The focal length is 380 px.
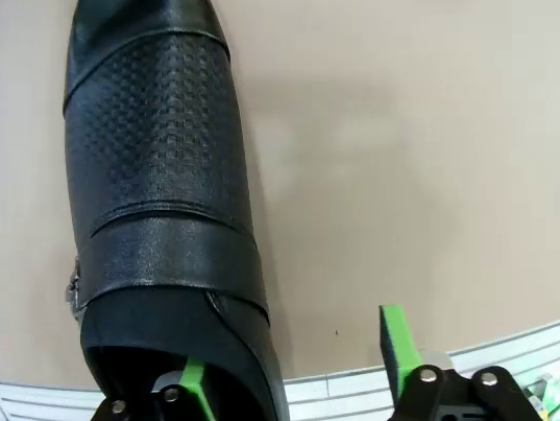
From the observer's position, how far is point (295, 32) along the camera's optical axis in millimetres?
175

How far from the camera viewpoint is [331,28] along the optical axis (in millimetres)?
175

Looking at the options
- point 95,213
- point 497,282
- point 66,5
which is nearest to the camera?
point 95,213

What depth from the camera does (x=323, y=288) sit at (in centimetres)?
20.6

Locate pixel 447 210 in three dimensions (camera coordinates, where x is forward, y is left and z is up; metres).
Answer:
(0.197, -0.093, 0.000)

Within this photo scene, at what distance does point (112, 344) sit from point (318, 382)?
0.33 meters

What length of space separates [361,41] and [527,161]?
0.12 metres

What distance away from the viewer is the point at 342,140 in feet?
0.61

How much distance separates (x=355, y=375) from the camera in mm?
377

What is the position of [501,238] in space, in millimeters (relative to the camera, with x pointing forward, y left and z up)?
(201, -133, -16)

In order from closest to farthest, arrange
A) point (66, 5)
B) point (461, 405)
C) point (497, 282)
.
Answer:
point (461, 405) → point (66, 5) → point (497, 282)

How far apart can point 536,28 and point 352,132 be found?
0.447 feet

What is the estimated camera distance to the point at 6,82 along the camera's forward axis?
0.575 ft

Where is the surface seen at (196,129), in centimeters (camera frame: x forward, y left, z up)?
(13.6, 3.1, 3.0)

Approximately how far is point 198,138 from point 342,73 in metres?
0.09

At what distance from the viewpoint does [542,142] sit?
18.8 centimetres

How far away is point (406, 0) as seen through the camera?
171 mm

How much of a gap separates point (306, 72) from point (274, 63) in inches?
0.64

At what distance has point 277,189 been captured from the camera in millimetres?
193

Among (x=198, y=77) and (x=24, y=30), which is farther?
(x=24, y=30)

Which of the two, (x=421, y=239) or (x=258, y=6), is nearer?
(x=258, y=6)

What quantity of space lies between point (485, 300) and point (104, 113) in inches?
9.17

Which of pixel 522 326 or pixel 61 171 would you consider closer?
pixel 61 171
